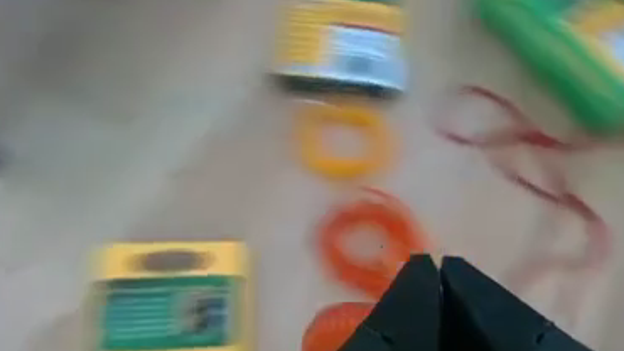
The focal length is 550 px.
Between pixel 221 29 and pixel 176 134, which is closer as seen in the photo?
pixel 176 134

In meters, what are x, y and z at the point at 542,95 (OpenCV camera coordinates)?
(0.144, -0.050, 0.325)

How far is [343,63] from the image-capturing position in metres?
0.322

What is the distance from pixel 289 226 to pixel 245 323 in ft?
0.180

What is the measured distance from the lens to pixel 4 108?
12.80 inches

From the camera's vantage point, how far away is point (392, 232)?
0.287 metres

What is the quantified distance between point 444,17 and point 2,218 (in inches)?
10.97

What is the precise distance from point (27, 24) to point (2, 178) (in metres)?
0.104

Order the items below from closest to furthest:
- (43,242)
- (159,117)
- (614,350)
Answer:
(614,350) < (43,242) < (159,117)

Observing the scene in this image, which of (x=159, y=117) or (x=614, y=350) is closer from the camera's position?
(x=614, y=350)

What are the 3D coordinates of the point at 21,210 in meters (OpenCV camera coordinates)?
(-0.145, 0.018, 0.297)

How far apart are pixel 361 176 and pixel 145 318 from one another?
12.8 centimetres

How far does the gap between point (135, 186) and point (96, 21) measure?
119 mm

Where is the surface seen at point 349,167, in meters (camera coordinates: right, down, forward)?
(0.022, -0.004, 0.302)

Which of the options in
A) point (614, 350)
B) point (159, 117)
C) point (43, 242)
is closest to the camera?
point (614, 350)

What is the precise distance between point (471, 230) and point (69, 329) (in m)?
0.202

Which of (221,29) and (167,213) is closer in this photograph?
(167,213)

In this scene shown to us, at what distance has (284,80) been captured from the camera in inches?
12.70

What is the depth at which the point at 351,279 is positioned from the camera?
27.5 cm

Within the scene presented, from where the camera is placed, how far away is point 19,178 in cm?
30.6

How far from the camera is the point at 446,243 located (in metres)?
0.284

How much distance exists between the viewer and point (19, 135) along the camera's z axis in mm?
317

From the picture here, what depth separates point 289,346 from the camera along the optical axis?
261 millimetres
